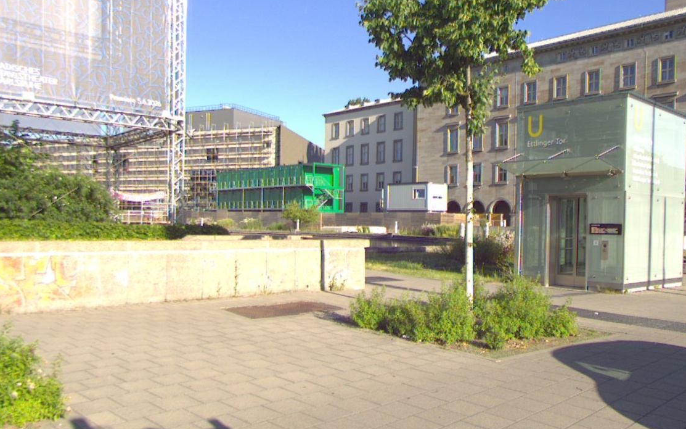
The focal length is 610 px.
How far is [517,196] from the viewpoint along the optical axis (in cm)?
1502

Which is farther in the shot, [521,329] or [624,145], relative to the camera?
[624,145]

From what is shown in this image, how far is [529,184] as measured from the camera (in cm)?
1499

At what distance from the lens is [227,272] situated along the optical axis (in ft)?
33.5

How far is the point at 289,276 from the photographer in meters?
11.0

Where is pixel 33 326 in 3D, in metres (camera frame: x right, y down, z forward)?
(-3.61, 1.26, 7.23)

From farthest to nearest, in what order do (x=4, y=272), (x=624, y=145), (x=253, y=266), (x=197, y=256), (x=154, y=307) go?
(x=624, y=145), (x=253, y=266), (x=197, y=256), (x=154, y=307), (x=4, y=272)

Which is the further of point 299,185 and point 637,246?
point 299,185

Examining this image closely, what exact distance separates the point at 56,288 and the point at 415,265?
1116cm

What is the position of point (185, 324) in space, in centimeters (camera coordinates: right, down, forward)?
(-194, 131, 759)

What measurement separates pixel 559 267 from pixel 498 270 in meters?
2.39

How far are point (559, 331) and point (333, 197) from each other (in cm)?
7204

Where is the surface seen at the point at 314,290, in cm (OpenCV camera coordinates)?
(-51, 133, 1109)

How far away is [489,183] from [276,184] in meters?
27.1

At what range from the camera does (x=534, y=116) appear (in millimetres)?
14931

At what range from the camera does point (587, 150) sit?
13.8m

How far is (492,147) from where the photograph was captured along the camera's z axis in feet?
229

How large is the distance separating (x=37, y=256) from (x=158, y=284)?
1749 mm

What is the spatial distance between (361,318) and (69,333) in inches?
134

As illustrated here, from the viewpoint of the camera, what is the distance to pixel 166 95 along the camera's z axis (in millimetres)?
17865

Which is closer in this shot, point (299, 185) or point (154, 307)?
point (154, 307)

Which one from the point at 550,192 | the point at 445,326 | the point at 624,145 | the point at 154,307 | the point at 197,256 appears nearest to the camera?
the point at 445,326

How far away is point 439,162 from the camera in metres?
75.8
